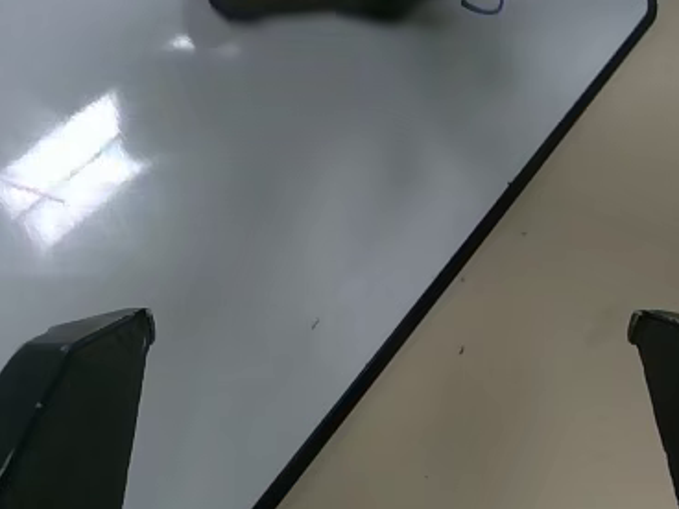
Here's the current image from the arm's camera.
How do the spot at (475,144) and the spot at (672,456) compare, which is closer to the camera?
The nearer one is the spot at (672,456).
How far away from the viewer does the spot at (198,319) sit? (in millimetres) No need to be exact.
Maybe 174 millimetres.
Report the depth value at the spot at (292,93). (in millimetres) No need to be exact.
Maybe 199 millimetres.
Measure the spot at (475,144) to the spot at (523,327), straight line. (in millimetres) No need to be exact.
approx 59 millimetres
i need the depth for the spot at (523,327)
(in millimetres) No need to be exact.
Estimated at 208 millimetres.
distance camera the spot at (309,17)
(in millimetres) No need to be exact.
Maybe 207 millimetres.
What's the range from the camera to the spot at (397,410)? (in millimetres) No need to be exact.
Depth: 192 millimetres.
